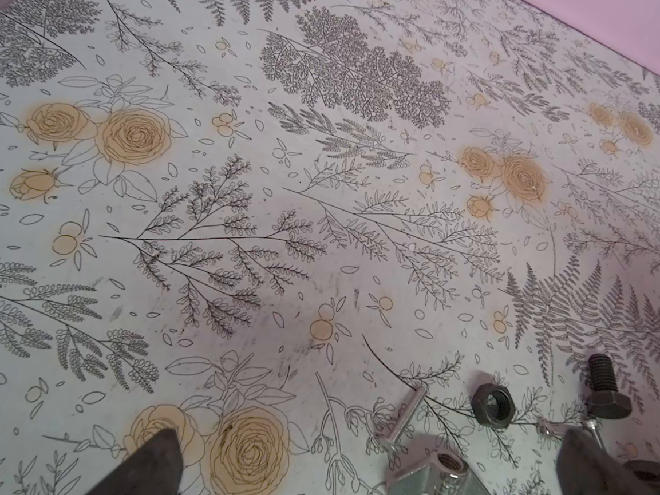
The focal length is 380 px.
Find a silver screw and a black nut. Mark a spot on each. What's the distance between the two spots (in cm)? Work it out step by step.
Silver screw: pixel (389, 440), depth ≈ 20.0 cm
Black nut: pixel (492, 403), depth ≈ 22.5 cm
Difference across the image ≈ 6.1 cm
Depth difference = 22.5 − 20.0 = 2.5 cm
Total distance = √(difference across the image² + depth difference²) = √(6.1² + 2.5²) = 6.6 cm
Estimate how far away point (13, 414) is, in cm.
16.7
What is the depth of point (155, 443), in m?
0.09
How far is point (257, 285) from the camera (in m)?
0.22
